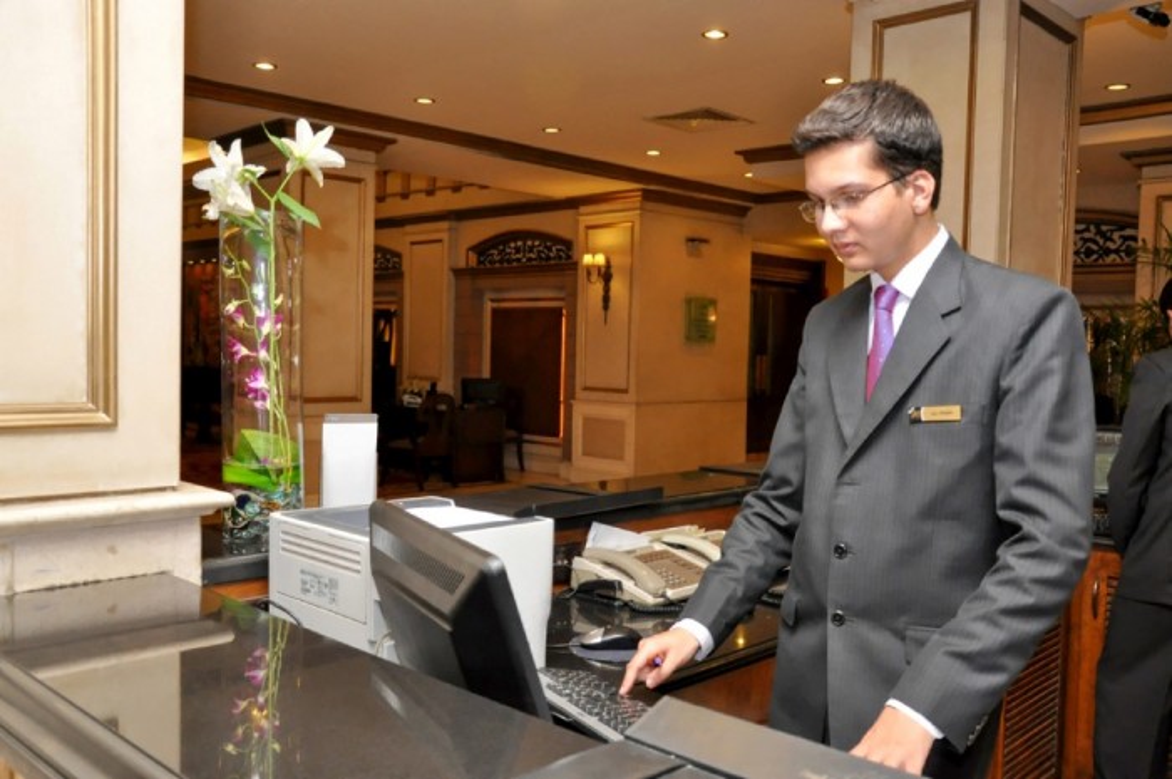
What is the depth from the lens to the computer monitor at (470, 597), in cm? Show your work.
Opposite edges: (373, 504), (547, 719)
Real size parallel to the image plane: about 27.1 cm
Size in the image = sqrt((547 - 373)^2 + (719 - 504)^2) = 277 px
Focal length: about 1000 px
Depth = focal length * real size / size in the image = 1000 * 27.1 / 277 = 97.8 cm
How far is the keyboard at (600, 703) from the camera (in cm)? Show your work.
Opposite edges: (538, 670), (636, 723)
Real size parallel to the image plane: about 16.2 cm
Size in the image = sqrt((636 - 538)^2 + (723 - 670)^2) = 111 px
Depth = focal length * real size / size in the image = 1000 * 16.2 / 111 = 145.9 cm
